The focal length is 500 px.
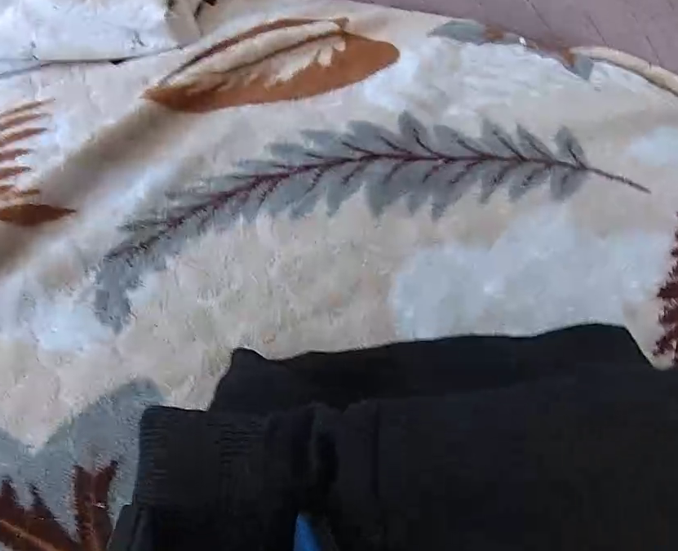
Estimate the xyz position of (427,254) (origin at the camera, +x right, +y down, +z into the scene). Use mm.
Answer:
(35, -9, 194)

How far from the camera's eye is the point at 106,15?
27.7 cm

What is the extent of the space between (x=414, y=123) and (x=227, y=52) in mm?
114

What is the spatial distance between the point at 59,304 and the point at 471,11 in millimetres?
337

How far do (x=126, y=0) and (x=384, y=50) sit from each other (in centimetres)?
16.7

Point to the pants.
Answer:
(534, 504)

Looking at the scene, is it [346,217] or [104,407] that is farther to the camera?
[346,217]

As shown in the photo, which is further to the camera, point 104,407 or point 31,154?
point 31,154

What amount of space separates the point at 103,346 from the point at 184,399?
0.135 ft

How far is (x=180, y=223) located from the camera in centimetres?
20.5

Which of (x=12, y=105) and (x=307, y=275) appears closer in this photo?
(x=307, y=275)

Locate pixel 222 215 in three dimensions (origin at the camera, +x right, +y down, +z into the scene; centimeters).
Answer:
(-4.8, -2.6, 20.7)

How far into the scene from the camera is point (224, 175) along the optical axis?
0.220m

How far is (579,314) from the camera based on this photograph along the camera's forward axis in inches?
7.10

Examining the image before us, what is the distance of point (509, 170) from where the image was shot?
0.734ft

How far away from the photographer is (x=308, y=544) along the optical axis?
8.4 cm

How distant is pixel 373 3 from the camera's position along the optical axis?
1.133 feet

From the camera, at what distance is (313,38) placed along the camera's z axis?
0.291 metres
